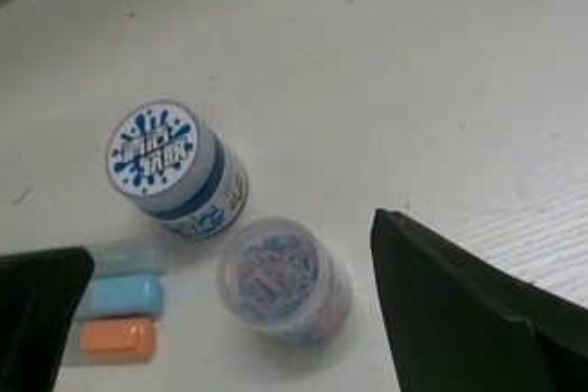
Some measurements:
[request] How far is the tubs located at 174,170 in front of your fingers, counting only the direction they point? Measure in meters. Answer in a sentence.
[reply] In the gripper's forward direction, the gap from the tips to the tubs located at 174,170 measures 0.160 m.
